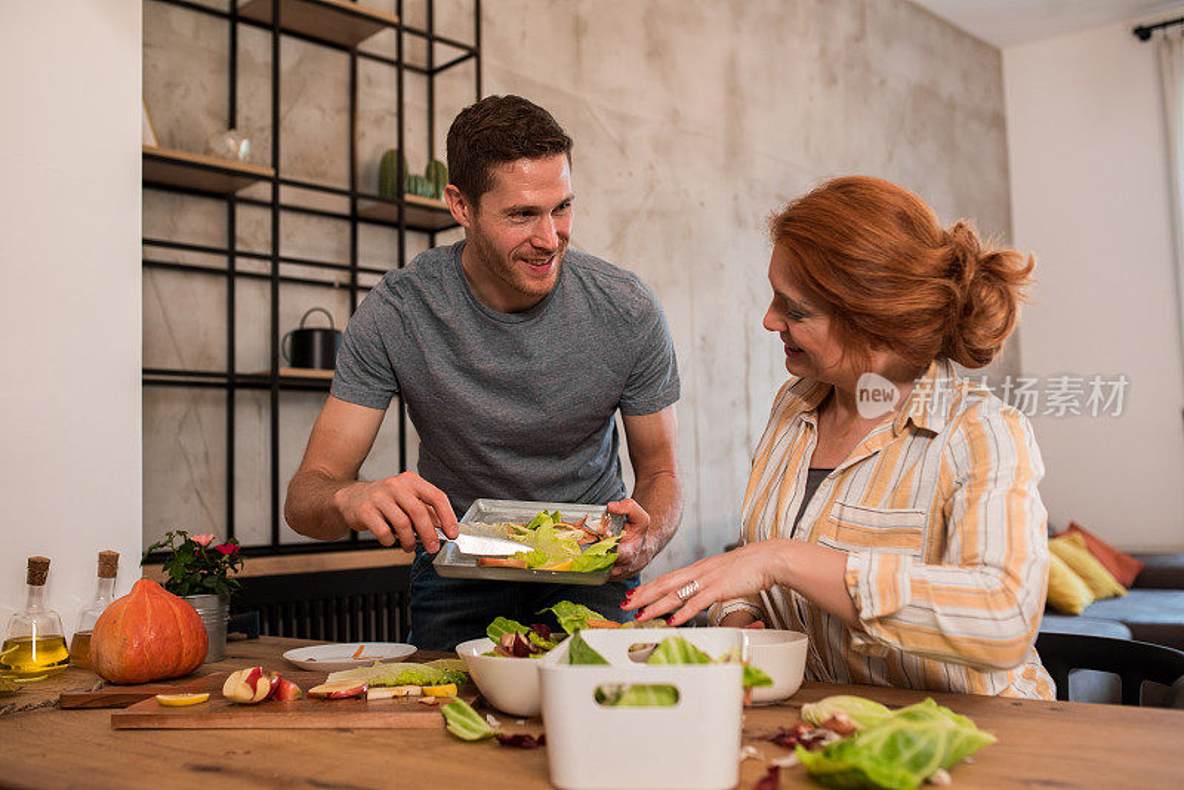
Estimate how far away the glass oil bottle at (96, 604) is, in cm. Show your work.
Edges: (114, 550), (77, 667)
Actual size ≈ 20.4 cm
Apparent size = √((114 − 77)² + (667 − 550)²) = 123 px
Focal length ≈ 980 px
Depth = focal length × actual size ÷ apparent size = 980 × 20.4 ÷ 123 = 162.5 cm
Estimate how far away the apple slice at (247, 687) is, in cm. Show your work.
Edges: (222, 685), (272, 685)
Actual size ≈ 6.1 cm
Apparent size = 272 − 222 = 50 px
Depth = focal length × actual size ÷ apparent size = 980 × 6.1 ÷ 50 = 119.6 cm
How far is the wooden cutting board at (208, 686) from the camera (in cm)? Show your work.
Edges: (57, 701), (321, 675)
Actual size ≈ 36.1 cm
Apparent size = √((321 − 57)² + (701 − 675)²) = 265 px
Depth = focal length × actual size ÷ apparent size = 980 × 36.1 ÷ 265 = 133.5 cm
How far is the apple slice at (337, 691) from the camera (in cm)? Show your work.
Edges: (306, 693), (368, 686)
Actual size ≈ 7.8 cm
Apparent size = √((368 − 306)² + (693 − 686)²) = 62 px
Depth = focal length × actual size ÷ apparent size = 980 × 7.8 ÷ 62 = 123.3 cm
